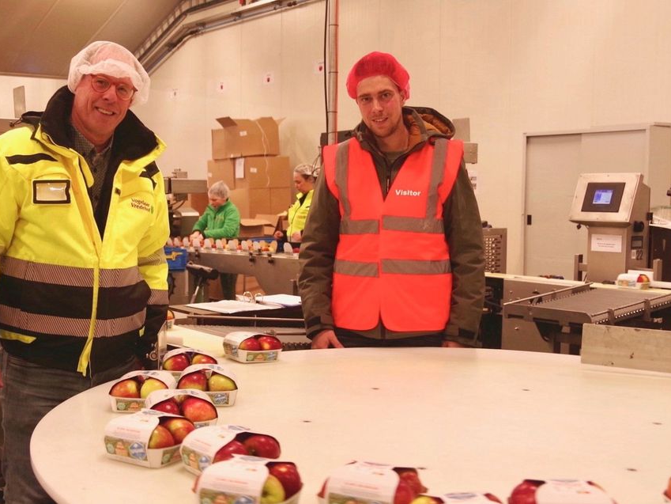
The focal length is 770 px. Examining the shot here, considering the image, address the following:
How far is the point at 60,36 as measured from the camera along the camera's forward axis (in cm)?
812

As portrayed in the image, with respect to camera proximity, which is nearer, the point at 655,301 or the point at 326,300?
the point at 326,300

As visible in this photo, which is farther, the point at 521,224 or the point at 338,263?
the point at 521,224

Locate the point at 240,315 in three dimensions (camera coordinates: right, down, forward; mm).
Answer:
(-366, 244, 2987)

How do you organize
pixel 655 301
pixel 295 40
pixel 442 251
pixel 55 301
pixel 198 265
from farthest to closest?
pixel 295 40 → pixel 198 265 → pixel 655 301 → pixel 442 251 → pixel 55 301

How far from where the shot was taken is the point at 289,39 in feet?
32.1

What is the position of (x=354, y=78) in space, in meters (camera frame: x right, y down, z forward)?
(0.06, -0.51, 2.30)

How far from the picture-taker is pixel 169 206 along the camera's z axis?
21.5 feet

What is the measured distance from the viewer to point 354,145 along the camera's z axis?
2344 millimetres

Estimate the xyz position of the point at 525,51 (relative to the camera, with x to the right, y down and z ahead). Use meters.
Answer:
(1.75, -1.85, 7.13)

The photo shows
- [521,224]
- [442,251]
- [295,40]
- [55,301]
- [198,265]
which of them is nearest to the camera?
[55,301]

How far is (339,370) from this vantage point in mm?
1863

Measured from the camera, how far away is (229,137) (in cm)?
946

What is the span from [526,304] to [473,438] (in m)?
1.97

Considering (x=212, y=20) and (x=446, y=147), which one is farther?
(x=212, y=20)

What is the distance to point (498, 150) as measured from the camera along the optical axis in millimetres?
7386

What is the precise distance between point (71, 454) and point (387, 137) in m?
1.39

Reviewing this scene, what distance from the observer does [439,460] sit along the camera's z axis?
1239mm

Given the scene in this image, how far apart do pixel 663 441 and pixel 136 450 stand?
0.89 m

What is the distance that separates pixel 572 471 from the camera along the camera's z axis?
1.20 meters

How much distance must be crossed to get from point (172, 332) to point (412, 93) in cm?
609

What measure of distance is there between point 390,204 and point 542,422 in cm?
92

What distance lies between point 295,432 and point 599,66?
6.03 metres
